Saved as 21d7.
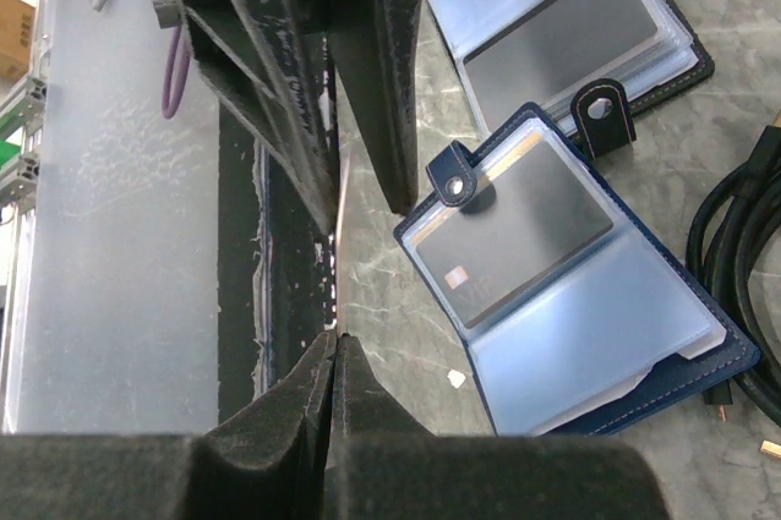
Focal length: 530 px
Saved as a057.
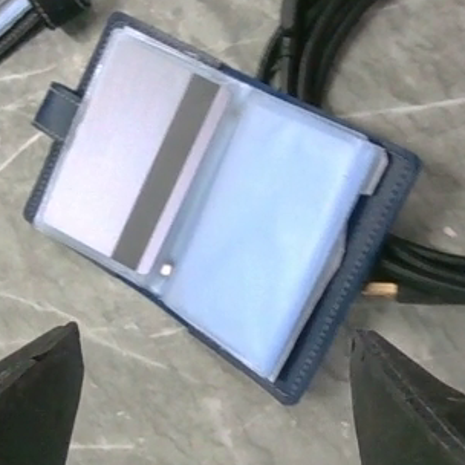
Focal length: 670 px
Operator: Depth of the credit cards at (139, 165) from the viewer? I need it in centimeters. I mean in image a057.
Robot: 28.0 cm
